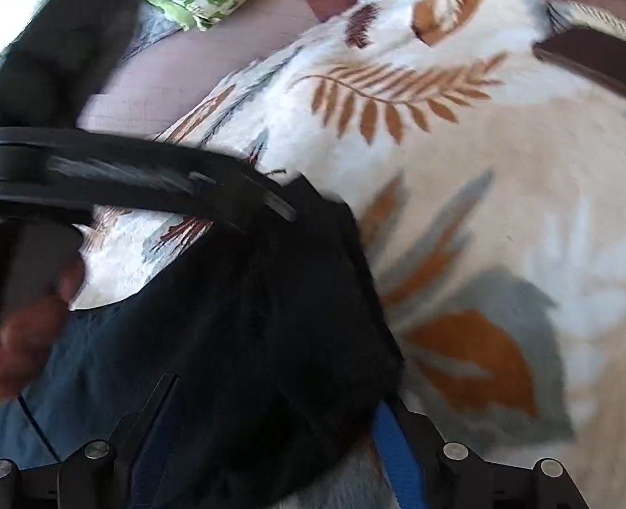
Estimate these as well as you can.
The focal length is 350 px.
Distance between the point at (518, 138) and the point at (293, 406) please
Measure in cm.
Approximately 16.7 centimetres

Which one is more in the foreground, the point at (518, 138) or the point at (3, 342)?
The point at (3, 342)

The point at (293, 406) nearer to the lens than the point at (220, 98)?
Yes

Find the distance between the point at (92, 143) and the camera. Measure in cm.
Approximately 7.5 centimetres

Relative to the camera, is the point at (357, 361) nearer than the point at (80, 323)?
Yes

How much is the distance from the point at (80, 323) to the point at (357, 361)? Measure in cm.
Approximately 25.5 centimetres

